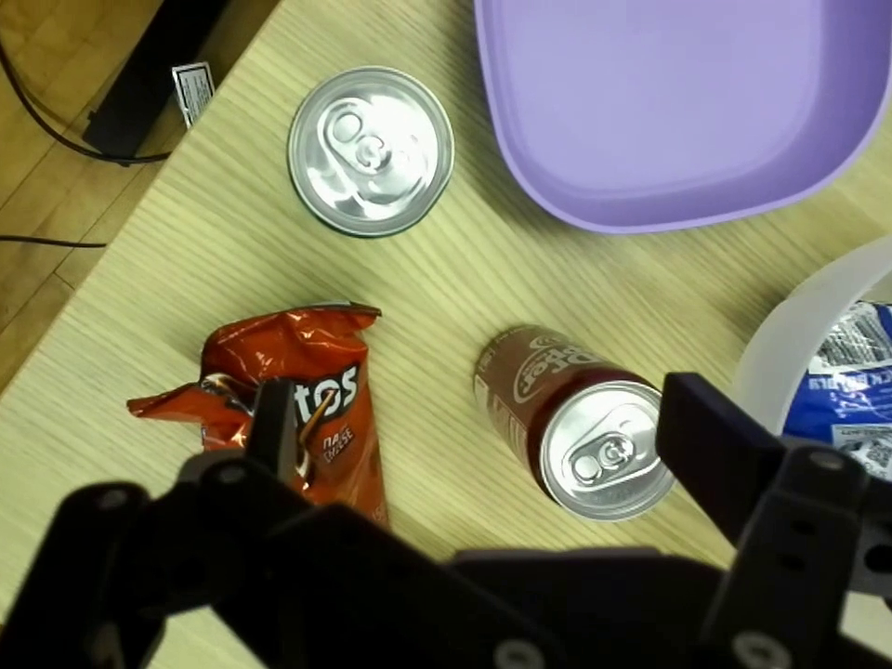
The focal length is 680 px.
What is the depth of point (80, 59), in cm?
98.8
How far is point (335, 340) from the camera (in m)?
0.301
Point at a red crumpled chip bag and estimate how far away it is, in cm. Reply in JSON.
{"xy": [344, 455], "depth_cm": 30.8}
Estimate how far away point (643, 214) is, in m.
0.322
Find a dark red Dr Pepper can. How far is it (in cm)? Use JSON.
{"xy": [534, 380], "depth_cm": 26.7}
